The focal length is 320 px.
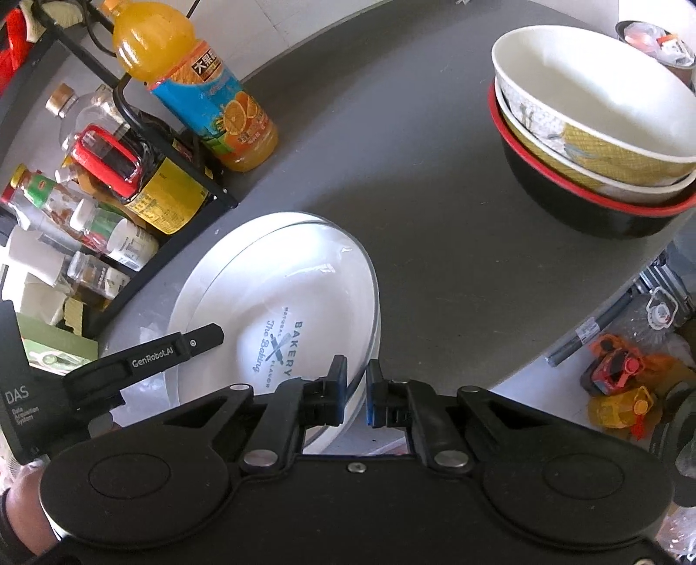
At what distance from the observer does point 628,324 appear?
627mm

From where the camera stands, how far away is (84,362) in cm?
36.9

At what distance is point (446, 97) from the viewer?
30.0 cm

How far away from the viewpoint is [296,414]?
7.5cm

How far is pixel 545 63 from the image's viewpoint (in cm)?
16.5

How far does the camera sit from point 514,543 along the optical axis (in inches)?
1.30

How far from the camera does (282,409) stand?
77mm

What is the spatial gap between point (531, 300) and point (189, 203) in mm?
351

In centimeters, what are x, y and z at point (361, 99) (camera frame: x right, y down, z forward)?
(0.4, -22.9, 34.9)

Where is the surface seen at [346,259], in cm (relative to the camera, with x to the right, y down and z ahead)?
(-0.6, -1.6, 18.6)

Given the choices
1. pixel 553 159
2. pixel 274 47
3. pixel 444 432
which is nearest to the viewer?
pixel 444 432

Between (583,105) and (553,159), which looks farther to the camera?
(583,105)

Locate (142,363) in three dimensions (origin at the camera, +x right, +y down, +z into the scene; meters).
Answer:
(-0.117, 0.042, 0.145)

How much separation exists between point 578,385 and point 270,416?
3.204ft

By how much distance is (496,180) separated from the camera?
24.4 centimetres

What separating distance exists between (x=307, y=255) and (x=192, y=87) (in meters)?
0.228

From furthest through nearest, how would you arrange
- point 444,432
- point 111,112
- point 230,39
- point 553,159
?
point 230,39 → point 111,112 → point 553,159 → point 444,432

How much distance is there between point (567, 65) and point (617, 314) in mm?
808

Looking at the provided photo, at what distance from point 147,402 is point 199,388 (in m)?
0.202

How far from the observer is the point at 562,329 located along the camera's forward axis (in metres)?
0.186

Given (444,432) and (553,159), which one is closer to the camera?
(444,432)

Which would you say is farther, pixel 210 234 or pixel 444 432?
pixel 210 234

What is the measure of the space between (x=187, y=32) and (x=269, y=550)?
1.214ft
